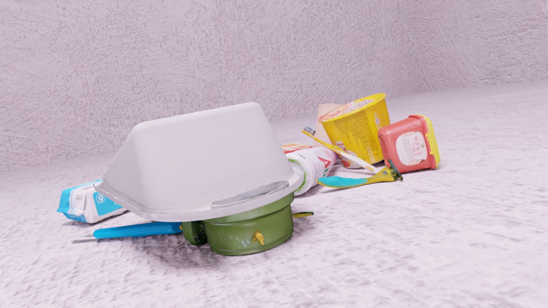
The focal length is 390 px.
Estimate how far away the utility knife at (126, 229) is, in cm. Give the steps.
Edge pixels: (81, 236), (181, 226)
Physical span parallel to the image plane: about 14.2 cm
Apparent span = sqrt((181 - 81)^2 + (236 - 226)^2) = 100 px
Distance from the camera = focal length * physical span / apparent span = 390 * 14.2 / 100 = 55.4 cm
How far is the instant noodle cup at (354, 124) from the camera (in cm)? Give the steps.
Edge pixels: (318, 121), (390, 122)
Physical span parallel to the image plane: about 13.9 cm
Apparent span = sqrt((390 - 318)^2 + (122 - 121)^2) = 72 px
Distance from the camera = focal length * physical span / apparent span = 390 * 13.9 / 72 = 75.3 cm
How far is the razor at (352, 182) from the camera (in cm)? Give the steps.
Edge pixels: (317, 182), (397, 169)
Physical span parallel to the image plane: about 12.6 cm
Apparent span = sqrt((397 - 317)^2 + (182 - 169)^2) = 81 px
Distance from the camera = focal length * physical span / apparent span = 390 * 12.6 / 81 = 60.7 cm
